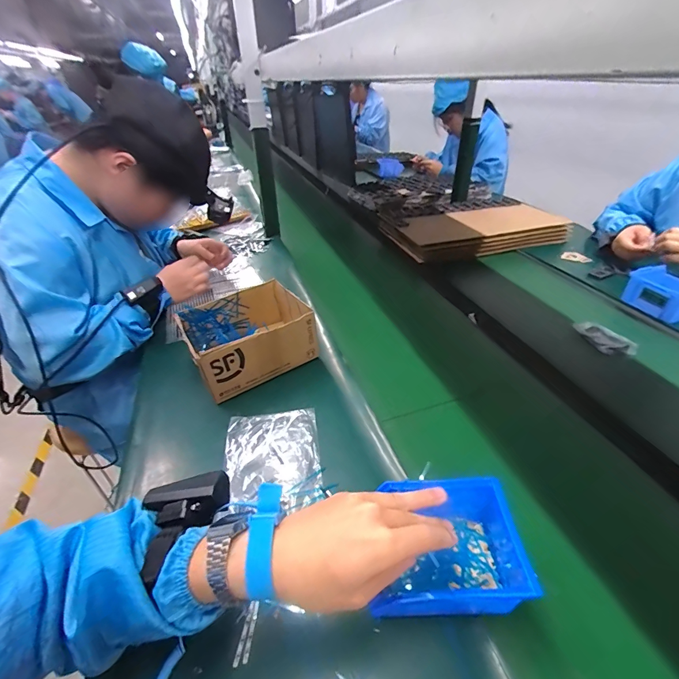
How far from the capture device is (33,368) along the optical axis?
62.2cm

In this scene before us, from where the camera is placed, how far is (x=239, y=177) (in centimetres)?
188.6

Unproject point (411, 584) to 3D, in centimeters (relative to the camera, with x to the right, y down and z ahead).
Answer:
(7.0, 23.6, 34.5)

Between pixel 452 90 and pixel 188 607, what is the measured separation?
188.8 cm

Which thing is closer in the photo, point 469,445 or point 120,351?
point 469,445

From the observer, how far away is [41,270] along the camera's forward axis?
1.967 ft

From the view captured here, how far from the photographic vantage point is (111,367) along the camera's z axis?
2.502 feet

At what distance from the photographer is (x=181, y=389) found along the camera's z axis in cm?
62.2

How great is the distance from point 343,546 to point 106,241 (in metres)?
0.73

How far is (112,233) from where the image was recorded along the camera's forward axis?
0.71m

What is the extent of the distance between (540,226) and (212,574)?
1.11 m

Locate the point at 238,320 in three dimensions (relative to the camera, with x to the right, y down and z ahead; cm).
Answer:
(-19.4, -3.6, 68.6)

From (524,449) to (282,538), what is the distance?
39.4cm

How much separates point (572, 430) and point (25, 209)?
88.5cm

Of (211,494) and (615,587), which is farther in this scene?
(615,587)

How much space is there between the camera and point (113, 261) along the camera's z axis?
0.72m

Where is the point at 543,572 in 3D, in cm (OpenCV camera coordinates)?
(25.5, 29.1, 44.6)

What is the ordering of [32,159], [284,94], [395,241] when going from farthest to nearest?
[284,94], [395,241], [32,159]

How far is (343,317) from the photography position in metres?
1.00

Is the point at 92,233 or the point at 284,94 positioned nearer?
the point at 92,233

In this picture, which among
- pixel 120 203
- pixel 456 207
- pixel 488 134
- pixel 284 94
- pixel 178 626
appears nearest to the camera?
pixel 178 626

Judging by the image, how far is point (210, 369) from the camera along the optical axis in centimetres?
54.0

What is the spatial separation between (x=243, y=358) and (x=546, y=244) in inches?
38.33
